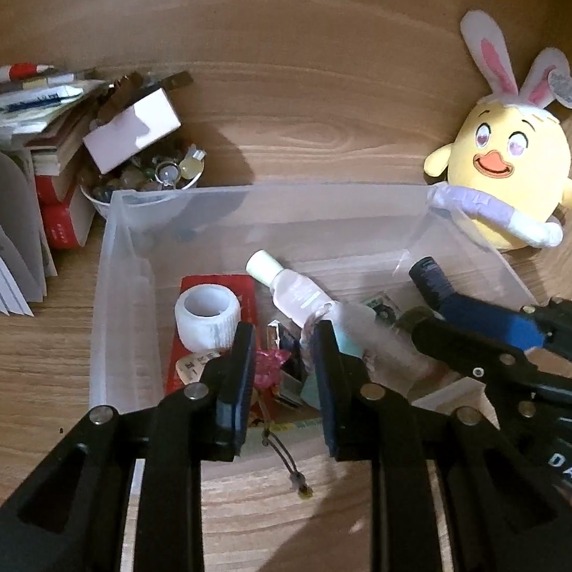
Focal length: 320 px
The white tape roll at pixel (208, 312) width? approx. 0.037 m
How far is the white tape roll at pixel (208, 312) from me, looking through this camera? approx. 0.181 m
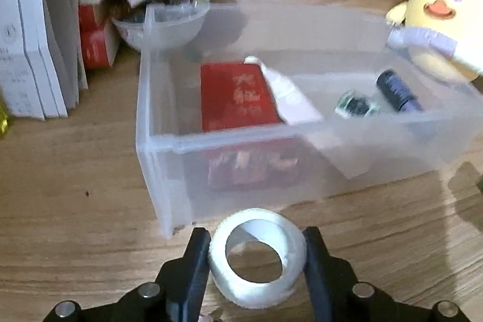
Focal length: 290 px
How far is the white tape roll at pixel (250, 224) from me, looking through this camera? approx. 0.118 m
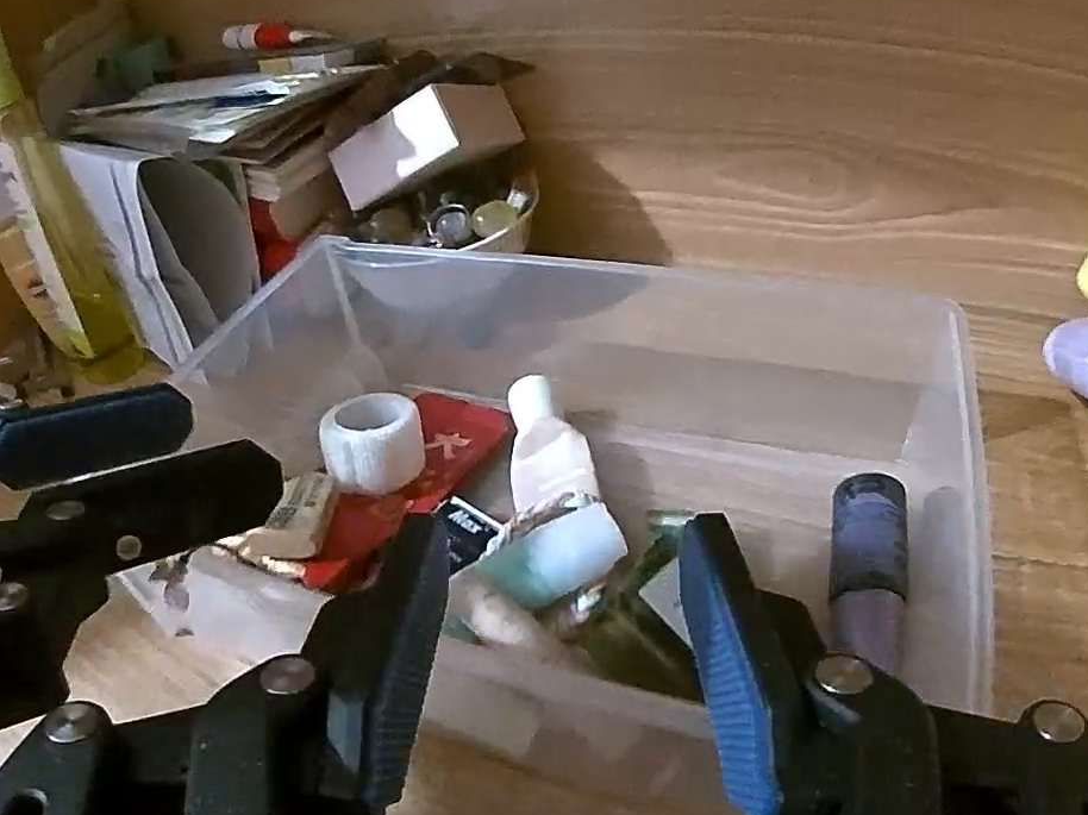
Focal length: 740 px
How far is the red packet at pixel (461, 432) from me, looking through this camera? approx. 0.300 m
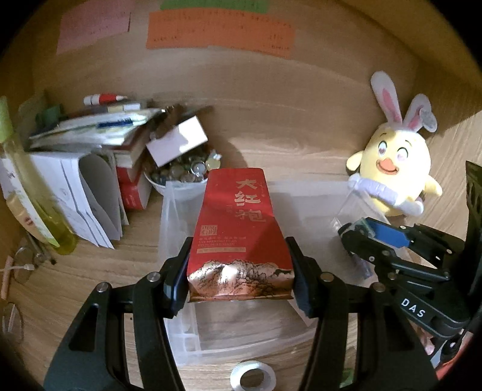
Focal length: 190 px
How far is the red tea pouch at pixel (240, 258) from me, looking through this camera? approx. 0.089 m
